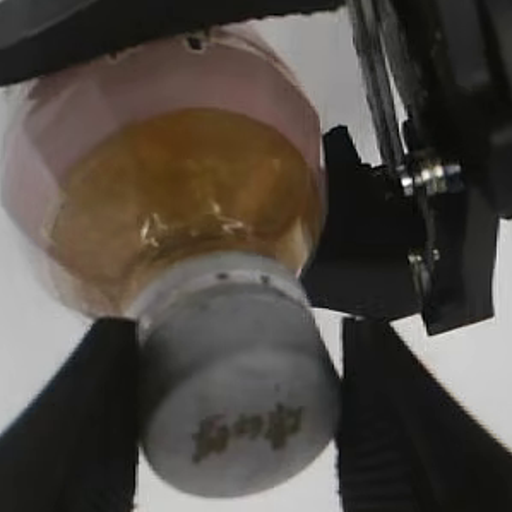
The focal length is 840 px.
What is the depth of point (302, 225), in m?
0.147
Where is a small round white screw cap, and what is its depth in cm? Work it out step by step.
Position in the image: (232, 406)
Opposite edges: (235, 255), (243, 495)
Size in the image = √((243 - 235)² + (495 - 255)²) = 240 px
Actual size ≈ 3.3 cm
Distance from the camera = focal length × actual size / size in the image = 840 × 3.3 / 240 = 11.6 cm
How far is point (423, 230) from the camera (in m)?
0.193
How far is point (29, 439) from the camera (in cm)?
8.7
